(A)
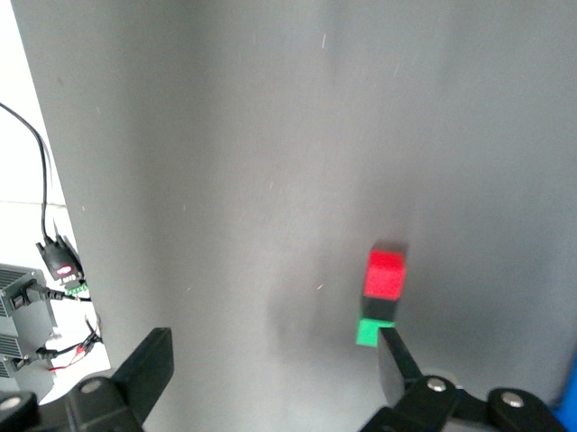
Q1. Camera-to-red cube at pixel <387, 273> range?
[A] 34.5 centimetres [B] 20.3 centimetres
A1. [A] 34.5 centimetres

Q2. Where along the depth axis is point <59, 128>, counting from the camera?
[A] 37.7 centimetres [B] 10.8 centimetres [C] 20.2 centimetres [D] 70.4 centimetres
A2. [A] 37.7 centimetres

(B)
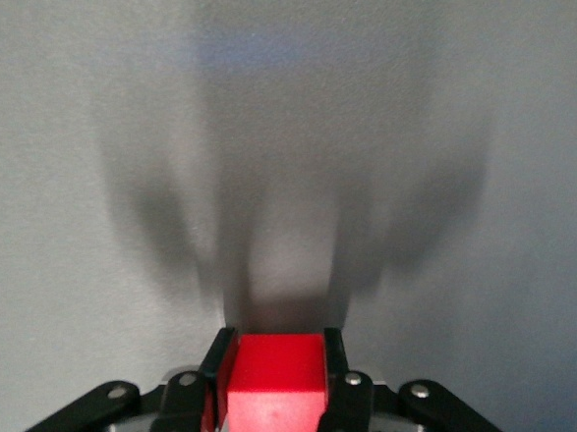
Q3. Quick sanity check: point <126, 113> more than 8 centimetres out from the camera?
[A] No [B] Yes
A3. [B] Yes

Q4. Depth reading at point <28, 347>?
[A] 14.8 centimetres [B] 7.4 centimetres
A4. [A] 14.8 centimetres

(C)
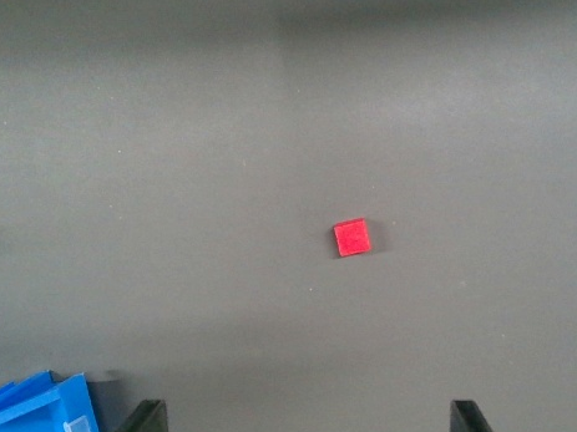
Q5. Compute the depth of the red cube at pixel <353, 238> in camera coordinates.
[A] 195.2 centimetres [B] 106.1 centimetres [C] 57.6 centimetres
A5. [C] 57.6 centimetres

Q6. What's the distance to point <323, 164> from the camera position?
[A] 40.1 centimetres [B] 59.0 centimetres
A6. [B] 59.0 centimetres

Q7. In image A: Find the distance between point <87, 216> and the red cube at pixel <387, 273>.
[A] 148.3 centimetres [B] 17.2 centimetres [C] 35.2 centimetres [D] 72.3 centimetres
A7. [C] 35.2 centimetres

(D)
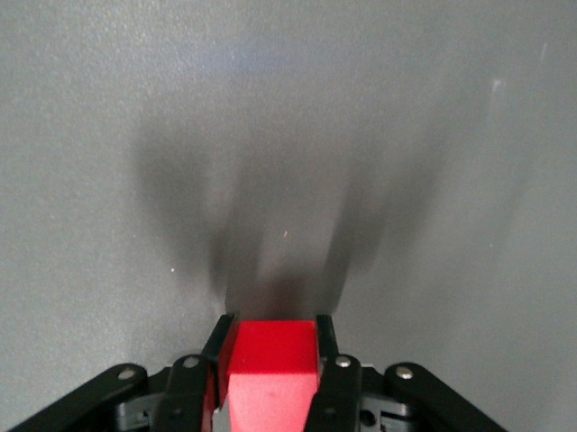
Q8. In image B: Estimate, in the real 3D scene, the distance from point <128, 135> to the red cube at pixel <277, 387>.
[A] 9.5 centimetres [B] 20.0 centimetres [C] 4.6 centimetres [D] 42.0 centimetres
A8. [A] 9.5 centimetres

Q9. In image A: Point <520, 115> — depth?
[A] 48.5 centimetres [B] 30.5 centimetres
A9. [B] 30.5 centimetres

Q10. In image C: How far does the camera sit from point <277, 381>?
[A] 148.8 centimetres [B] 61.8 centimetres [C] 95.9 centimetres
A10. [B] 61.8 centimetres

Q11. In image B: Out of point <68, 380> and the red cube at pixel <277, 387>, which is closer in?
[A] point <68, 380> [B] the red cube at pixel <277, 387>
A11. [B] the red cube at pixel <277, 387>

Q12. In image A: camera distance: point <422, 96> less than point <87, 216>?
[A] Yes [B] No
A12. [A] Yes

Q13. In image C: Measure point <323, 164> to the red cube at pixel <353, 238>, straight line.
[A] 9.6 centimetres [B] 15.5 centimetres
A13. [A] 9.6 centimetres

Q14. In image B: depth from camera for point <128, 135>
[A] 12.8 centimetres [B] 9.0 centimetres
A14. [A] 12.8 centimetres

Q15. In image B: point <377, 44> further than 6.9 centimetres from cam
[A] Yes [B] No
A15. [A] Yes

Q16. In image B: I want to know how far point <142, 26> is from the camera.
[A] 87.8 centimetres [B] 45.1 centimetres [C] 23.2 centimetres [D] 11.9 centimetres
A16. [D] 11.9 centimetres

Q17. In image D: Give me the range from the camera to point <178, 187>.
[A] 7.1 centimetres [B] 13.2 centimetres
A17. [B] 13.2 centimetres

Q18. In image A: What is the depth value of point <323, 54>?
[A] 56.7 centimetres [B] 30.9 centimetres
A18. [B] 30.9 centimetres

